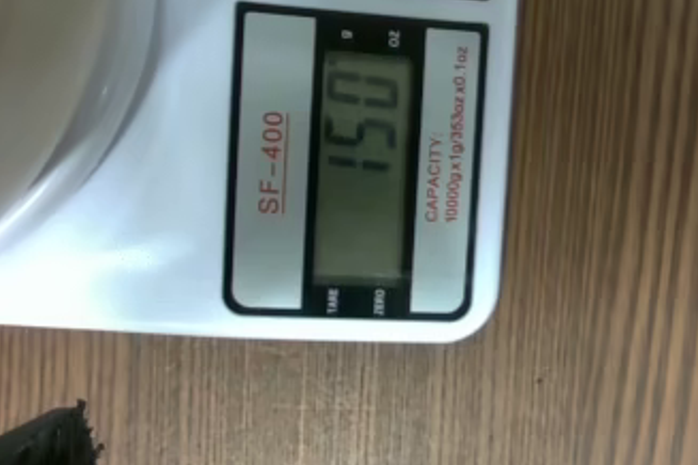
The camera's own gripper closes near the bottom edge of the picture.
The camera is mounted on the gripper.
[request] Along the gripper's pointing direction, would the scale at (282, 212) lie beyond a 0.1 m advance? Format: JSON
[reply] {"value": false}
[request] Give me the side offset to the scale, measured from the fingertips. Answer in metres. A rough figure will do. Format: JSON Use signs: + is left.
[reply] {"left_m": 0.03}
